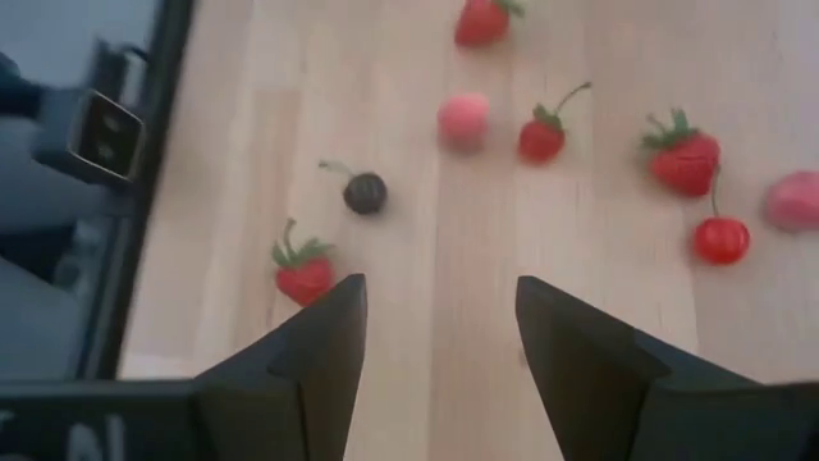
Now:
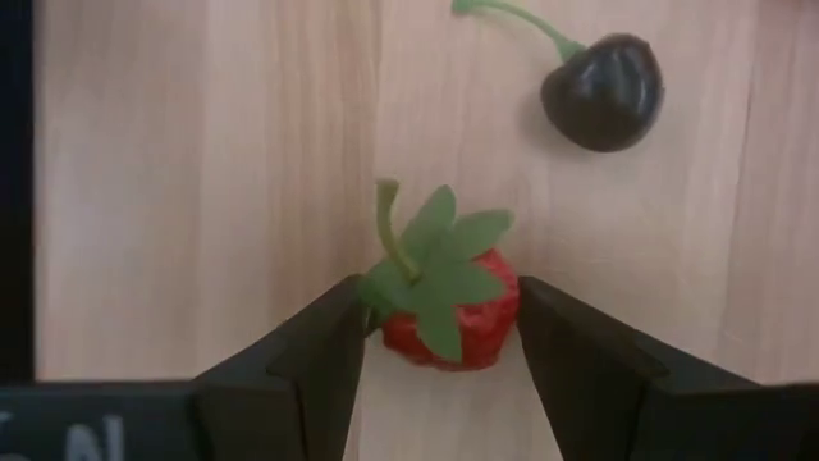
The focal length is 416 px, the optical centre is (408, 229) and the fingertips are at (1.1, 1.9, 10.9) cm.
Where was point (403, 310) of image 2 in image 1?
[288, 265]
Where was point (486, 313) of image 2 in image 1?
[316, 264]
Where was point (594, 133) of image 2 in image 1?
[361, 207]
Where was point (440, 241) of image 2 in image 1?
[309, 250]
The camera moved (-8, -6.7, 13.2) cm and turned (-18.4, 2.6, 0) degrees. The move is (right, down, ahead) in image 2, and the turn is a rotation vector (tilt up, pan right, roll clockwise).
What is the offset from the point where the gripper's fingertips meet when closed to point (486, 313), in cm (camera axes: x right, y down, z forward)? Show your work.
Same point in image 1: (316, 264)
Lens distortion: small
Corrected for the turn = (316, 264) rotated by (18.4, -2.6, 0) degrees = (293, 128)
Shift in x = 293 - 486 = -193 px
Pixels from centre = 293 - 408 = -115 px
Depth = (focal length * move right - pixels from centre * move ahead) / shift = (416 * (-8) - (-115) * 13.2) / (-193) = (-3328 - (-1518)) / (-193) = -1810 / (-193) = 9.4 cm
Right of the camera = (x - centre x) * depth / focal length = (486 - 408) * 9.4 / 416 = 1.8 cm
Down from the camera = (y - centre y) * depth / focal length = (313 - 229) * 9.4 / 416 = 1.9 cm
From the fingertips = (right, down, depth) - fingertips = (1.8, 1.9, 9.4) - (1.1, 1.9, 10.9) = (0.7, 0.0, -1.5) cm
Between the fingers? yes
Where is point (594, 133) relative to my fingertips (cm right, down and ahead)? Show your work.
Same point in image 1: (361, 207)
Lens distortion: small
Corrected for the turn = (361, 207) rotated by (18.4, -2.6, 0) degrees = (337, 65)
Shift in x = 337 - 594 = -257 px
Pixels from centre = 337 - 408 = -71 px
Depth = (focal length * move right - pixels from centre * move ahead) / shift = (416 * (-8) - (-71) * 13.2) / (-257) = (-3328 - (-937.2)) / (-257) = -2390.8 / (-257) = 9.3 cm
Right of the camera = (x - centre x) * depth / focal length = (594 - 408) * 9.3 / 416 = 4.2 cm
Down from the camera = (y - centre y) * depth / focal length = (133 - 229) * 9.3 / 416 = -2.1 cm
From the fingertips = (right, down, depth) - fingertips = (4.2, -2.1, 9.3) - (1.1, 1.9, 10.9) = (3.1, -4.0, -1.6) cm
Between the fingers? no
